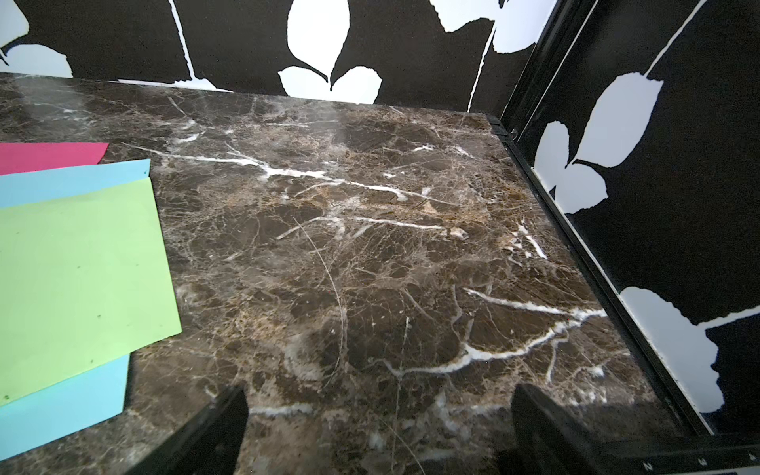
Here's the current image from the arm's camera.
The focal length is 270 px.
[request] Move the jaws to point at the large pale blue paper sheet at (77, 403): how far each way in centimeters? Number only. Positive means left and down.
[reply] [+15.9, +4.5]
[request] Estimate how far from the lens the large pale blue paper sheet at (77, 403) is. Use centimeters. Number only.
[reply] 14.0
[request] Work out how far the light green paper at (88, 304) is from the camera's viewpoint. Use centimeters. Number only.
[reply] 16.9
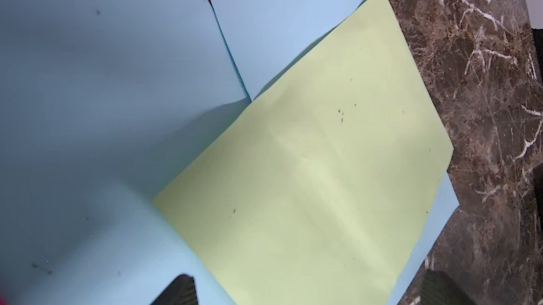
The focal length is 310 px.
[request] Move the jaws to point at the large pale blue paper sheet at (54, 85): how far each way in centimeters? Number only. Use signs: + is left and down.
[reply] [+8.8, -4.5]
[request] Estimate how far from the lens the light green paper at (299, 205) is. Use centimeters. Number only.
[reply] 16.7
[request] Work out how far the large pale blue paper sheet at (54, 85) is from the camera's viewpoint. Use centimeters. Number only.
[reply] 11.0
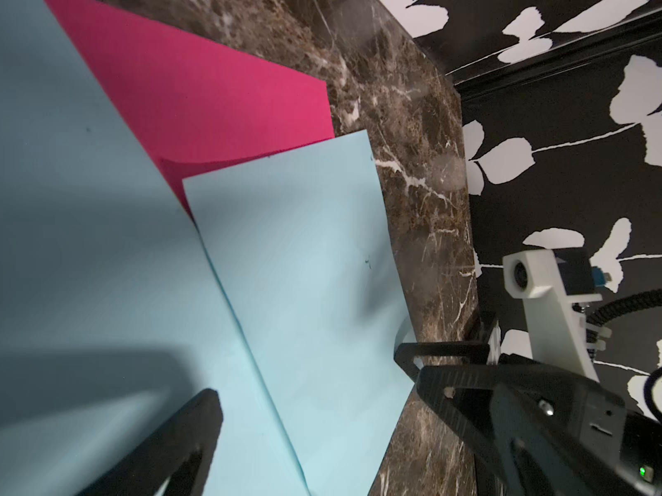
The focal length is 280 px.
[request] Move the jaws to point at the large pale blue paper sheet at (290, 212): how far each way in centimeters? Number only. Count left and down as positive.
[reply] [+3.2, -3.6]
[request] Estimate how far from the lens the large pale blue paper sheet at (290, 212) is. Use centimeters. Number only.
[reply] 14.3
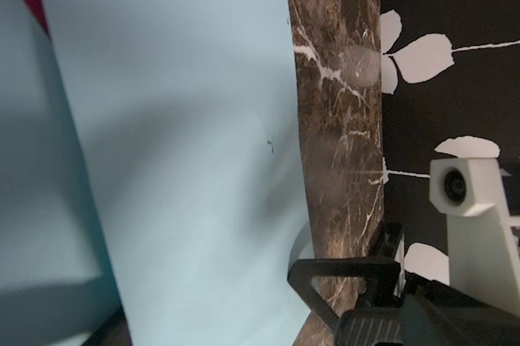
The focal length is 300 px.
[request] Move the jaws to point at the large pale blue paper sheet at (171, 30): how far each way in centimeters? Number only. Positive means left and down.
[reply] [+3.6, -7.2]
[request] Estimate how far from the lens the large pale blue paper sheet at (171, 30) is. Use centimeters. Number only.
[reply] 11.0
